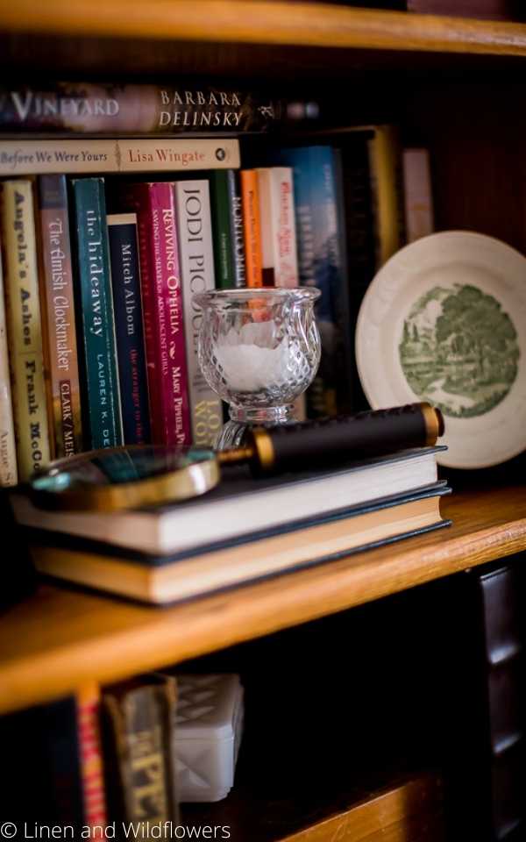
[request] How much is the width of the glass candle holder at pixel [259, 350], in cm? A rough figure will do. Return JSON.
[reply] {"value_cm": 8}
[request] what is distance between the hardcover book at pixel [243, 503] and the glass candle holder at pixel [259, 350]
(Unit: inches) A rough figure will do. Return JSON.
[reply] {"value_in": 6}
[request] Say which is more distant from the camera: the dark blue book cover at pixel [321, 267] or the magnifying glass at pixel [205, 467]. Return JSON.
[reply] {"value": "dark blue book cover"}
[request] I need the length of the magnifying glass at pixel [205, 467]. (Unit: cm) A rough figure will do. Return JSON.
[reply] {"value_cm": 25}
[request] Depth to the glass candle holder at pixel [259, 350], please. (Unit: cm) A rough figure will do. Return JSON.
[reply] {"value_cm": 100}
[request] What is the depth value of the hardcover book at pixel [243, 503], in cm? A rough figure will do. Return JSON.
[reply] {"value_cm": 87}
